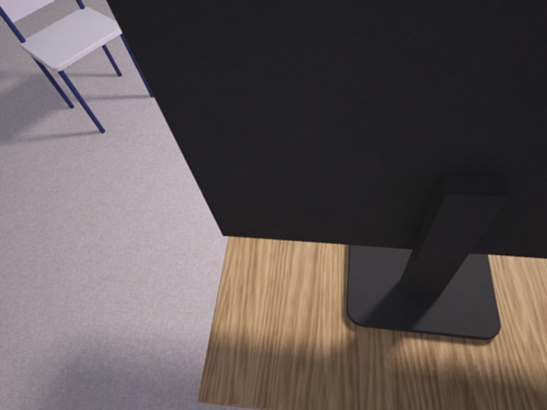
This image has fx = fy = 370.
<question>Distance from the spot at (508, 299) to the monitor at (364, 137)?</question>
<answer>about 15.9 inches</answer>
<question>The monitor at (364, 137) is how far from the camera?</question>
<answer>about 13.5 inches</answer>
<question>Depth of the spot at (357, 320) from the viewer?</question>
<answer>about 22.1 inches</answer>
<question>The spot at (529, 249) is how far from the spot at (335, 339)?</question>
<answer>about 11.3 inches</answer>
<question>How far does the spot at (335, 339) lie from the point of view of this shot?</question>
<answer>about 22.0 inches</answer>
